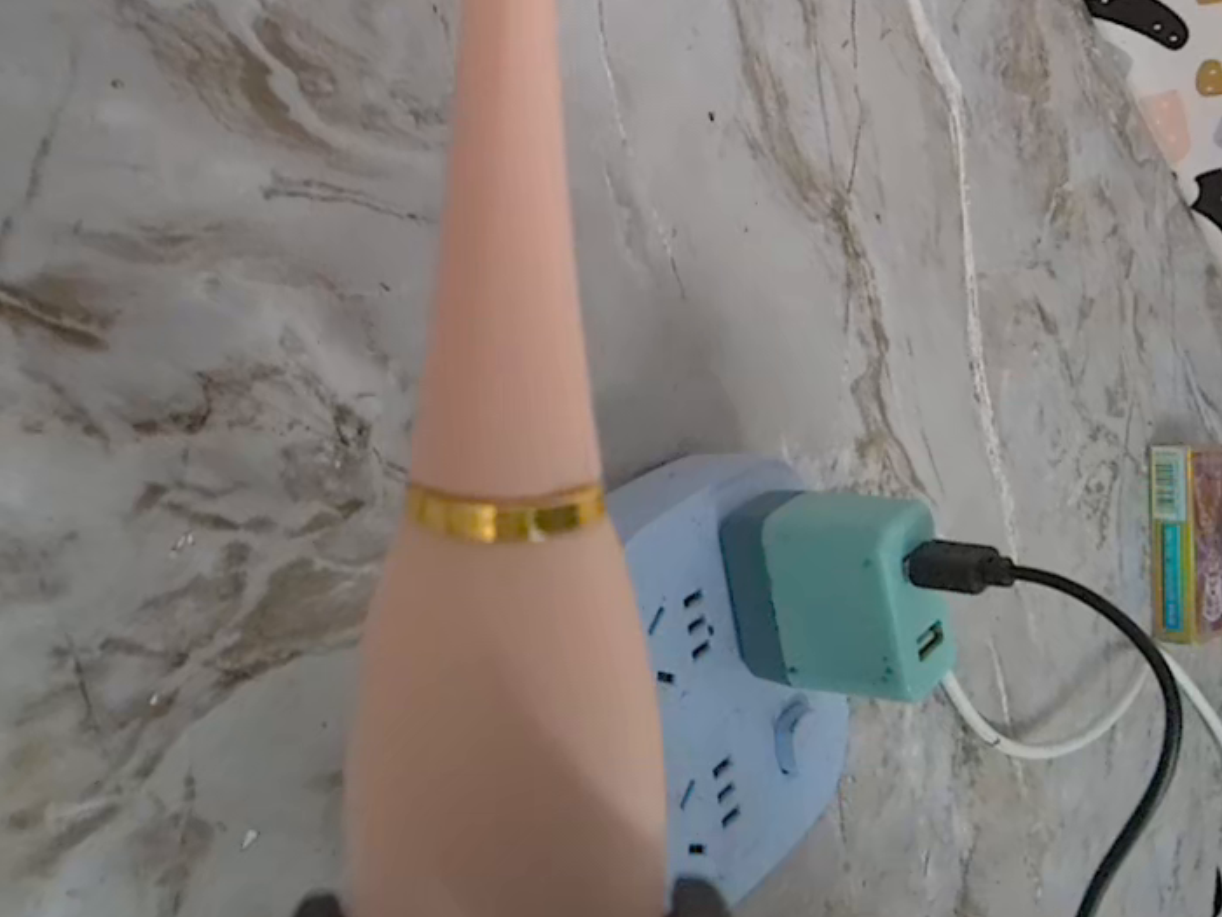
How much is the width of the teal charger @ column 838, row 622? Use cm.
The real width of the teal charger @ column 838, row 622 is roughly 4.7 cm.
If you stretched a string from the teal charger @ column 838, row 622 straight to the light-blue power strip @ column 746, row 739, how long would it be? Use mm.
The 3D distance between the teal charger @ column 838, row 622 and the light-blue power strip @ column 746, row 739 comes to 47 mm.
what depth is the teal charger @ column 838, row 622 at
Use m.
The teal charger @ column 838, row 622 has a depth from the camera of 0.274 m.
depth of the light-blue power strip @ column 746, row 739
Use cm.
From where the picture was taken, the light-blue power strip @ column 746, row 739 is about 30.1 cm away.
